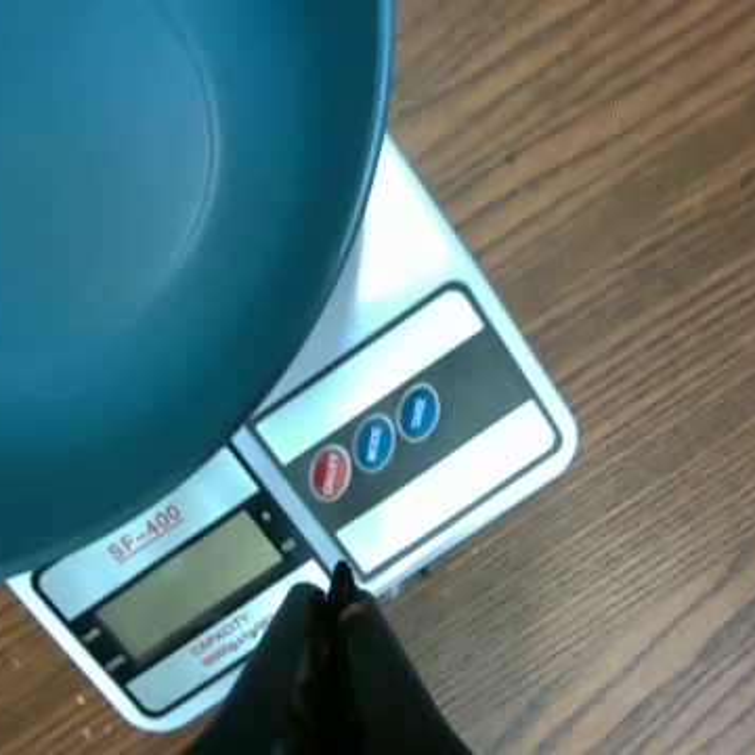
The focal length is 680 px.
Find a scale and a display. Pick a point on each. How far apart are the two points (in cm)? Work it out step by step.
Scale: at (410, 430), depth ≈ 18.3 cm
Display: at (219, 565), depth ≈ 18.7 cm
Difference across the image ≈ 6.4 cm
Depth difference = 18.7 − 18.3 = 0.4 cm
Total distance = √(difference across the image² + depth difference²) = √(6.4² + 0.4²) = 6.4 cm
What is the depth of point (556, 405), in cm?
18.3
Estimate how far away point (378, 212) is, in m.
0.177
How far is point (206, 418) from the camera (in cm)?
11.4
